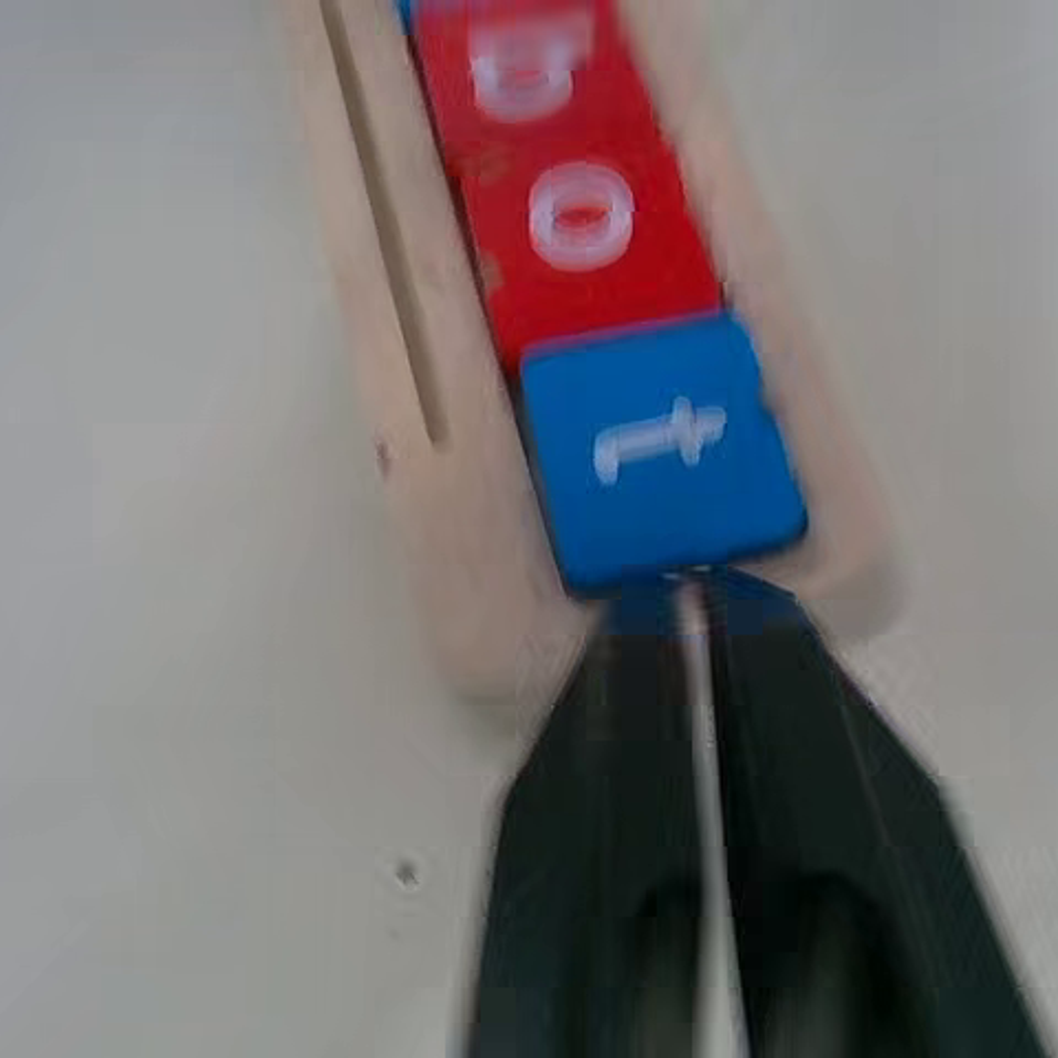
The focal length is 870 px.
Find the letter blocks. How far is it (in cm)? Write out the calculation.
Position in the image: (613, 331)
Endpoints: (486, 305), (706, 243)
Span in the image = sqrt((706 - 486)^2 + (305 - 243)^2) = 229 px
True span ≈ 3.1 cm
Depth = focal length * true span / span in the image = 870 * 3.1 / 229 = 11.8 cm
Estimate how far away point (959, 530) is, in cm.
11.6
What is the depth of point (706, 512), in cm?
10.3
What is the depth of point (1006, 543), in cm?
11.8
